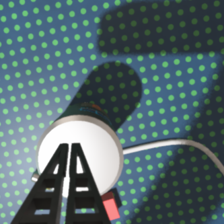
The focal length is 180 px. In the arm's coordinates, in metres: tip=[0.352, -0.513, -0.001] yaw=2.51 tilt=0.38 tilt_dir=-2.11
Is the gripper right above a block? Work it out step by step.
Block: pixel (110, 205)
Where the gripper would land: (77, 126)
Error right in the image ≈ 0.033 m
Error up in the image ≈ -0.133 m
Image right, in the arm's axes = (cos(yaw), sin(yaw)) = (cos(2.51), sin(2.51)) = (-0.807, 0.590)
Image up, in the arm's axes = (-sin(yaw), cos(yaw)) = (-0.590, -0.807)
Move = error right × image right + error up × image up = 0.033 × (-0.807, 0.590) + (-0.133) × (-0.590, -0.807) = (0.052, 0.127) m
Goal = tip + move = (0.352, -0.513) + (0.052, 0.127) = (0.404, -0.386) m
Length of the move = √(0.052² + 0.127²) = 0.137 m
Lined up (within 0.02 m)? 0.137 ≥ 0.02, so no
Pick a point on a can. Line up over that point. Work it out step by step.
Can: pixel (91, 140)
Where the gripper would land: (77, 126)
Error right in the image ≈ 0.011 m
Error up in the image ≈ -0.012 m
Image right, in the arm's axes = (cos(yaw), sin(yaw)) = (cos(2.51), sin(2.51)) = (-0.807, 0.590)
Image up, in the arm's axes = (-sin(yaw), cos(yaw)) = (-0.590, -0.807)
Move = error right × image right + error up × image up = 0.011 × (-0.807, 0.590) + (-0.012) × (-0.590, -0.807) = (-0.002, 0.016) m
Goal = tip + move = (0.352, -0.513) + (-0.002, 0.016) = (0.350, -0.497) m
Length of the move = √((-0.002)² + 0.016²) = 0.016 m
Already lined up (within 0.02 m)? 0.016 < 0.02, so yes
